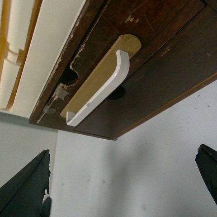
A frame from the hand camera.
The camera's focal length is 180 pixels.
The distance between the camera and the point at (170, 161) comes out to 304mm.
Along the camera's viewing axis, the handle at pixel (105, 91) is 220mm out.
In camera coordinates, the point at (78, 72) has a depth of 240mm.
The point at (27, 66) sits 233mm from the camera.
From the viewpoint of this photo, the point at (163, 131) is 334mm away.
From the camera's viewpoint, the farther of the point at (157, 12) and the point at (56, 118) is the point at (56, 118).
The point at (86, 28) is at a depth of 185mm.
